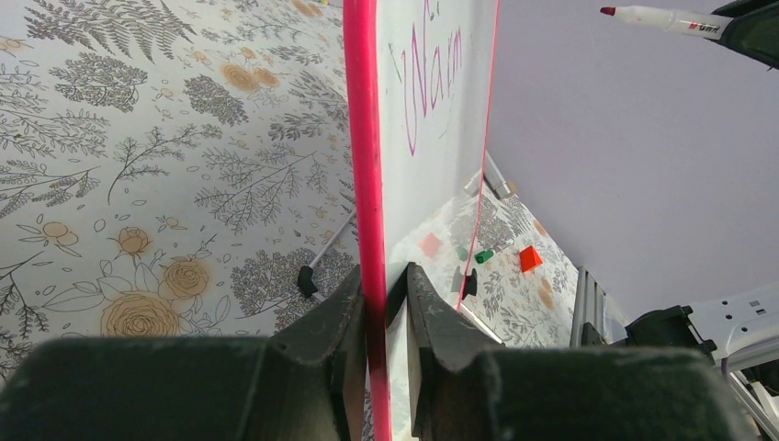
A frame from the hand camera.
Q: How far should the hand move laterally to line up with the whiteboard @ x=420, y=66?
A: Right by 1 cm.
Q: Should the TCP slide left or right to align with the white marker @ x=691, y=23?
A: Right.
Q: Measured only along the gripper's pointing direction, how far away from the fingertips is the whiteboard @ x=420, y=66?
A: 4 cm.
